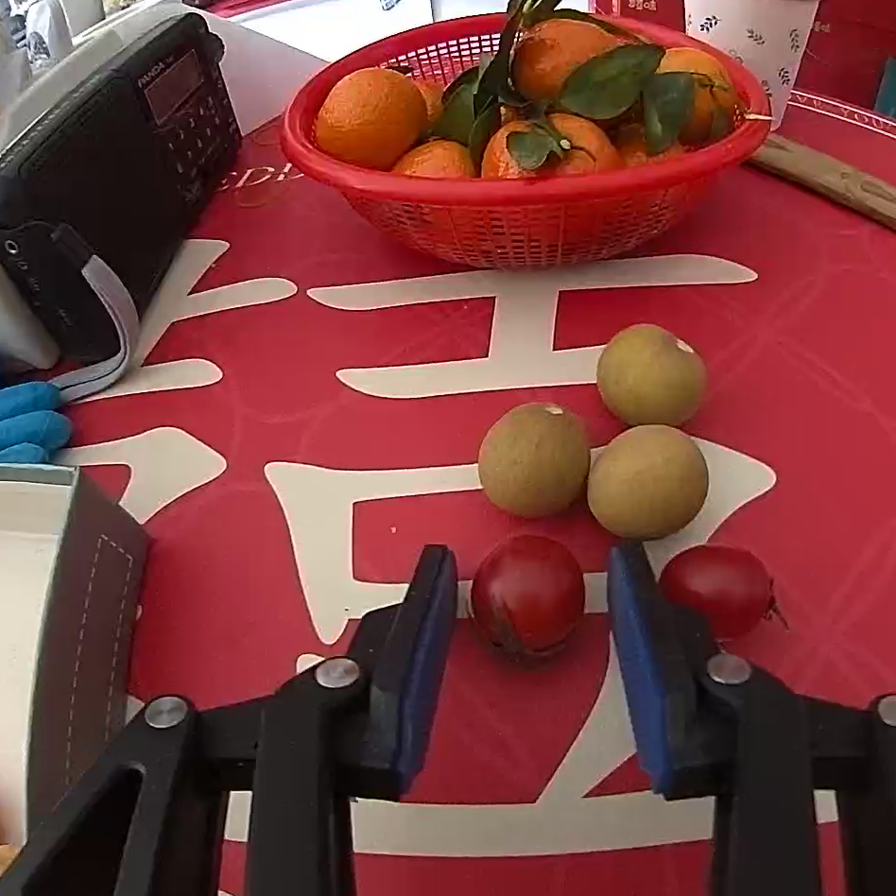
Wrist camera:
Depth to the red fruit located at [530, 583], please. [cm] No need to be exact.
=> approximately 11 cm
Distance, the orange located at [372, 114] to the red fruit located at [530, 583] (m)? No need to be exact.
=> approximately 0.14 m
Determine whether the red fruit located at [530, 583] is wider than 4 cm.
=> no
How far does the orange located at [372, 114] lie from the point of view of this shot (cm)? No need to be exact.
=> approximately 16 cm
